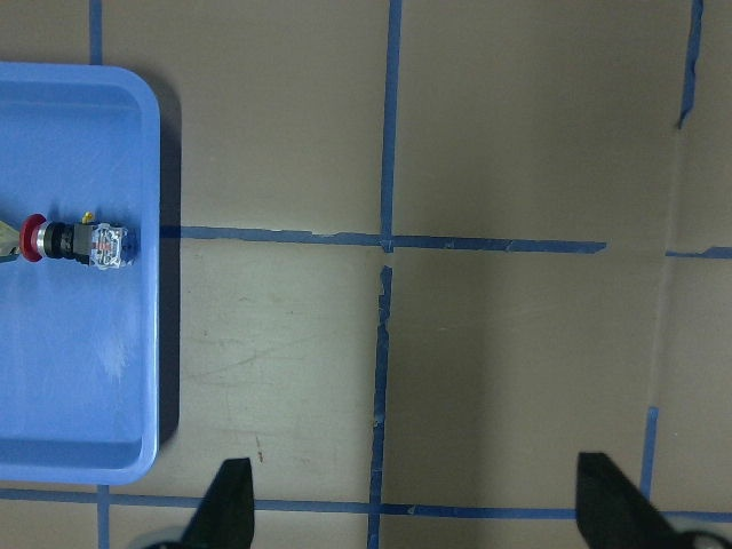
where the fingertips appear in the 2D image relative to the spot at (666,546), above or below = above
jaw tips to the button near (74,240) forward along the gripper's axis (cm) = 25.6
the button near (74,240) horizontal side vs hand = left
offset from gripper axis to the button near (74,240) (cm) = 24.2 left / 5.6 up
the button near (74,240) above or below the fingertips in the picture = above
